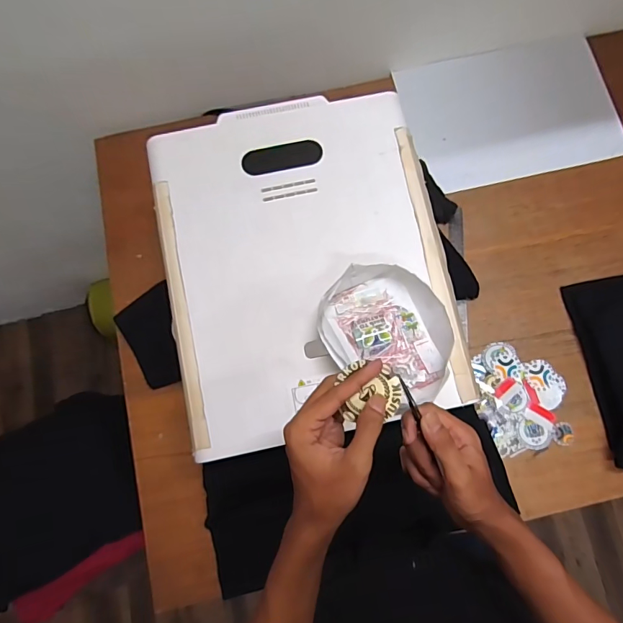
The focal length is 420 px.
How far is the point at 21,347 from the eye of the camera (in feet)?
5.68

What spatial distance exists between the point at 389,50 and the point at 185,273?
66.0 centimetres

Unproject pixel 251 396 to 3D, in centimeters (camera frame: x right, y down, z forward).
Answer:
(-8.2, 12.2, 58.9)

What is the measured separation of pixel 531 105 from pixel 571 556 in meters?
1.35

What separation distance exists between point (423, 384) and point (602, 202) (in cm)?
57.9

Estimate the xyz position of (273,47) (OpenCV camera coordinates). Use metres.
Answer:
(-0.072, -0.548, 0.997)

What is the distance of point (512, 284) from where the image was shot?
30.18 inches

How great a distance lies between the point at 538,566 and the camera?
1.102 ft

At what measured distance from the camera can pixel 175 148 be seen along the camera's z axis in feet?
2.35

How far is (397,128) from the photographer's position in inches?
27.05

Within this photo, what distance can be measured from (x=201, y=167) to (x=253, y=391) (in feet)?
1.16

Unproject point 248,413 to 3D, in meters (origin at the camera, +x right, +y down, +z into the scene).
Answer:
(-0.084, 0.144, 0.584)

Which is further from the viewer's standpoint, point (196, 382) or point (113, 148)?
point (113, 148)

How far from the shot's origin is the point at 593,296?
0.68 meters

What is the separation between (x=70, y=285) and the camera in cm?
172.5

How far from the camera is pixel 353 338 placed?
0.58 meters

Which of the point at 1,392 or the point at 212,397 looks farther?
the point at 1,392

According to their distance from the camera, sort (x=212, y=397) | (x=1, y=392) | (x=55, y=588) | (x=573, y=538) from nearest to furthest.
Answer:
(x=212, y=397), (x=55, y=588), (x=573, y=538), (x=1, y=392)

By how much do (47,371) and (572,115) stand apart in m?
1.85

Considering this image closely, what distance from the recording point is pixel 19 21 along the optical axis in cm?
143.9

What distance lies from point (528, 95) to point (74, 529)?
1360 mm

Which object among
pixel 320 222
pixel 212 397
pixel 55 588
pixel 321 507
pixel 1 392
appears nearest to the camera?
pixel 321 507
